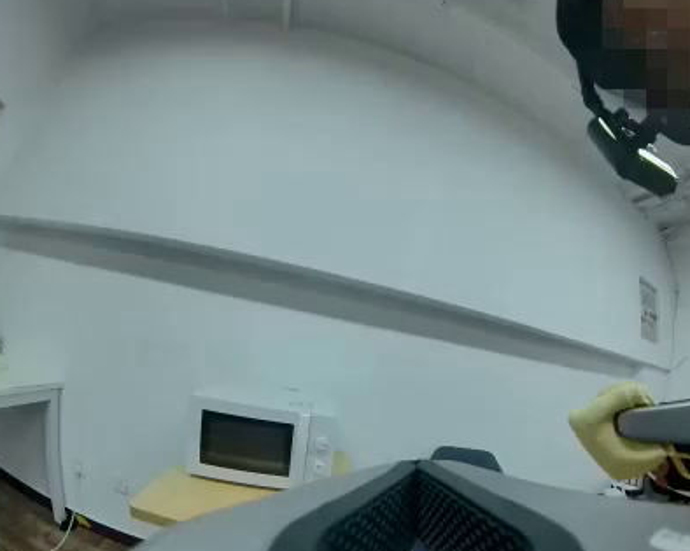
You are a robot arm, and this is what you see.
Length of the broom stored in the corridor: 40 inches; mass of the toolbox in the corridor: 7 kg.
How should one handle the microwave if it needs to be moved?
It should be unplugged, kept level and supported from beneath with both hands.
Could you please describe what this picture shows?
The picture shows a tilted, wide-angle view of a room with a large white wall, a white microwave on a light wooden surface, a dark chair back, and a yellow object at the right edge.
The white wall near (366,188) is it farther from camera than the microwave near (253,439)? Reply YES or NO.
YES.
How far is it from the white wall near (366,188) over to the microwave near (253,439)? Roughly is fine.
That's roughly 45 inches.
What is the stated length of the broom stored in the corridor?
40 inches
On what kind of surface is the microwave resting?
The microwave is resting on a light wooden surface.
